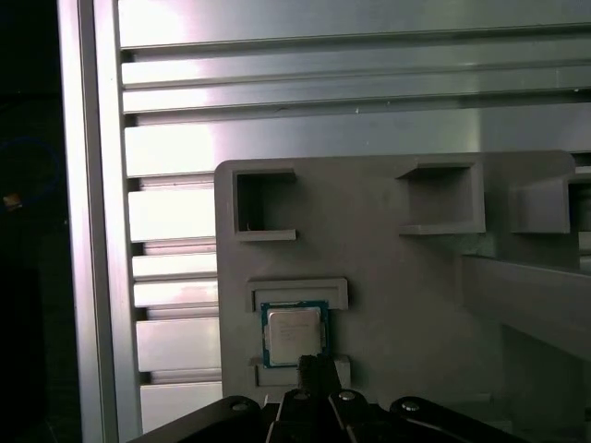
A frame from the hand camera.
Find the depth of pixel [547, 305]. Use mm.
142 millimetres
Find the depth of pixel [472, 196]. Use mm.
180 millimetres
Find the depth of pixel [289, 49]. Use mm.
226 millimetres
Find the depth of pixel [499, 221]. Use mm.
218 millimetres
